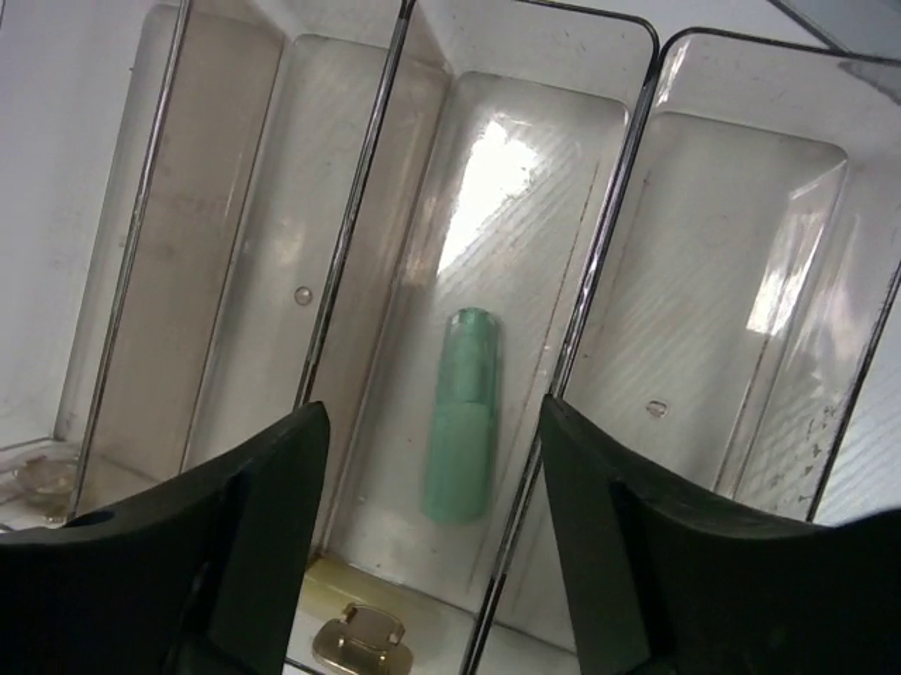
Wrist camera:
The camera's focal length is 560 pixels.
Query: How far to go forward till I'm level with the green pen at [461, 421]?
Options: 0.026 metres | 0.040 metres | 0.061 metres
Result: 0.040 metres
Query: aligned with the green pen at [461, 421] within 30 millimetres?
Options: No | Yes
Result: No
